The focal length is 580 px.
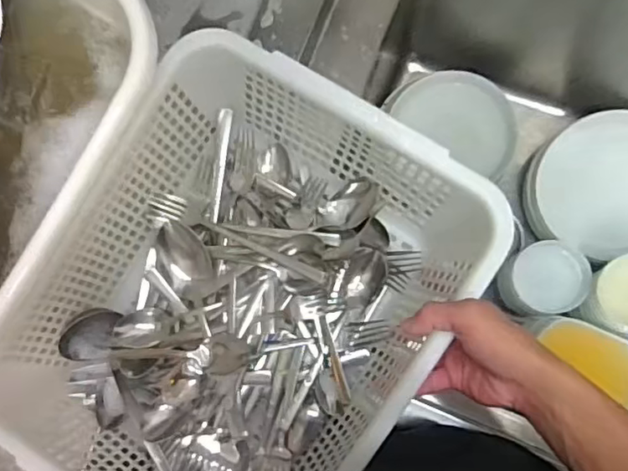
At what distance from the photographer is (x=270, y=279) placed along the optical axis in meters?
0.59

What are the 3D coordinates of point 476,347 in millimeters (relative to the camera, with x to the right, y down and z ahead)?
(125, 90, 469)

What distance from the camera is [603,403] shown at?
17.15 inches

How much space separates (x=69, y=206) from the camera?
479 mm

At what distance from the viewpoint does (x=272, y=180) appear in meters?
0.62

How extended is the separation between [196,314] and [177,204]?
116 mm

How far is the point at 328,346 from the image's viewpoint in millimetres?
586

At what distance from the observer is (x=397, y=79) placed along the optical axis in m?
1.05

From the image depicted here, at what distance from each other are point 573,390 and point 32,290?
17.65 inches

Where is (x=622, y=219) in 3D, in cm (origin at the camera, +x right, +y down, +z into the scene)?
(44.7, -1.7, 93.4)

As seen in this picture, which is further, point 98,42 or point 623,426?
point 98,42

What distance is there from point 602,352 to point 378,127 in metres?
0.48

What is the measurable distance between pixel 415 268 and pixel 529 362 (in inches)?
6.66

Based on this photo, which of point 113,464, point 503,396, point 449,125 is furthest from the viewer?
point 449,125

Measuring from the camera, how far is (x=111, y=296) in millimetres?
611

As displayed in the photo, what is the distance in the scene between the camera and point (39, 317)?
20.87 inches

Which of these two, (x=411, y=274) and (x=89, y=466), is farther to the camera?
(x=411, y=274)

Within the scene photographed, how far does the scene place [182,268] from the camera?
1.907 feet

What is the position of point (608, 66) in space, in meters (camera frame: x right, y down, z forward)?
(0.439, -0.250, 0.993)

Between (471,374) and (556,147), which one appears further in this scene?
(556,147)

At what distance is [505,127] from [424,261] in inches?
17.40

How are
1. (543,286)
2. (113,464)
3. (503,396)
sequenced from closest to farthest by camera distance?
(503,396)
(113,464)
(543,286)

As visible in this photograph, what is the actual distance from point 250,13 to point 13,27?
0.26 m
